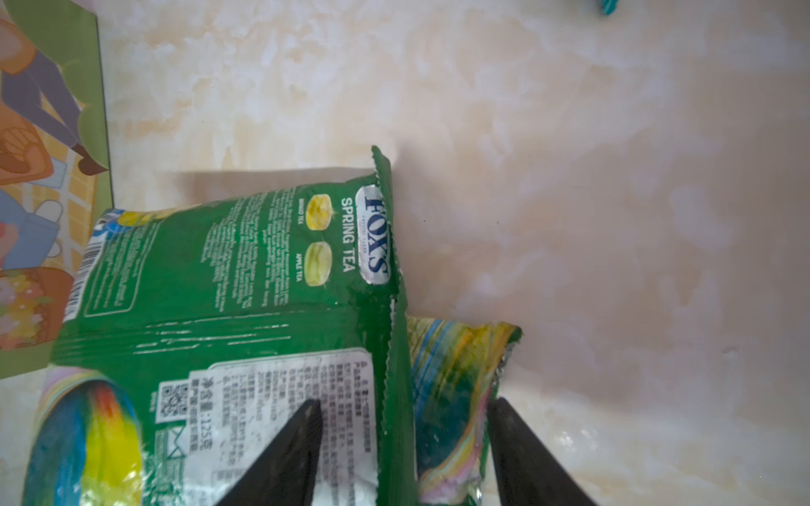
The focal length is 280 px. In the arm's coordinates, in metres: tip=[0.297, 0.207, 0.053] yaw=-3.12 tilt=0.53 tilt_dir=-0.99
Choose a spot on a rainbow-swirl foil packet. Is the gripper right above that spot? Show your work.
Rainbow-swirl foil packet: pixel (452, 372)
Going straight down, the gripper lands at: (399, 416)
Error right in the image ≈ 0.015 m
Error up in the image ≈ 0.008 m
Image right, in the arm's axes = (cos(yaw), sin(yaw)) = (cos(-3.12), sin(-3.12)) = (-1.000, -0.022)
Image up, in the arm's axes = (-sin(yaw), cos(yaw)) = (0.022, -1.000)
Move = error right × image right + error up × image up = 0.015 × (-1.000, -0.022) + 0.008 × (0.022, -1.000) = (-0.015, -0.008) m
Goal = tip + move = (0.297, 0.207) + (-0.015, -0.008) = (0.282, 0.199) m
Distance to move = √((-0.015)² + (-0.008)²) = 0.017 m
Lined up (within 0.02 m)? 0.017 < 0.02, so yes
